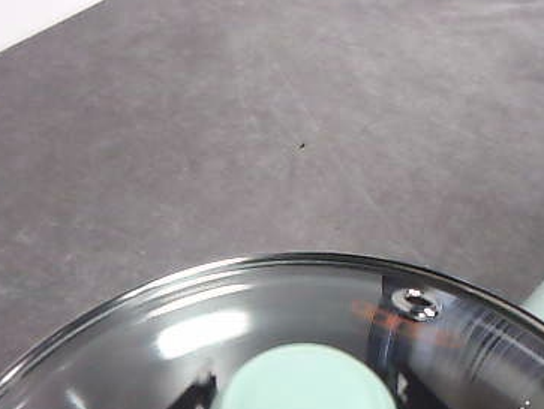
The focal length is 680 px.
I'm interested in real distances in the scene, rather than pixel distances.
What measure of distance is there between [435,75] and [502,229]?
0.19 meters

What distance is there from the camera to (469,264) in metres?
0.39

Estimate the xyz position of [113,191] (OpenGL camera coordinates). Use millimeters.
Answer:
(-104, 9, -451)

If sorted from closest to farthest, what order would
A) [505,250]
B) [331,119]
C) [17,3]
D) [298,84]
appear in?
[505,250]
[331,119]
[298,84]
[17,3]

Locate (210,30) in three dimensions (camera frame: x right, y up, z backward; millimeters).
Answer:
(-56, 158, -630)

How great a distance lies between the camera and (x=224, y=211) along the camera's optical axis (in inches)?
17.06

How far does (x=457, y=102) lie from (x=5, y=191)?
13.15 inches

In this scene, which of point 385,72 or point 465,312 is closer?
point 465,312

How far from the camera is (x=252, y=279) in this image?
0.18m

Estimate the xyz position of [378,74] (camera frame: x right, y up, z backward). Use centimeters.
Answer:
(8.8, 10.8, -56.4)

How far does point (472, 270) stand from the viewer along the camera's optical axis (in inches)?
15.17

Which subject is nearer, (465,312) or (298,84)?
(465,312)

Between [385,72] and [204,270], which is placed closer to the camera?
[204,270]

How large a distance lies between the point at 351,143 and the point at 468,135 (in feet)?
0.28

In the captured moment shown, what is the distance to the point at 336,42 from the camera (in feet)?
2.00

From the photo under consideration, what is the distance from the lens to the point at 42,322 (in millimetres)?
365

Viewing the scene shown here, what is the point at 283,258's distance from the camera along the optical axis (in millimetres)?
189

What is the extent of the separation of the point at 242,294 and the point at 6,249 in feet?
0.89

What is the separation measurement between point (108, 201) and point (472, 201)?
0.23 metres

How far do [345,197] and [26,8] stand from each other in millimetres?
353

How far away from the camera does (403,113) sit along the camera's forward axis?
1.700ft

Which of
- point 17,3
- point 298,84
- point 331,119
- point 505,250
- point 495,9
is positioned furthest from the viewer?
point 495,9

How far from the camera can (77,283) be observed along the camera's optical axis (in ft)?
1.27
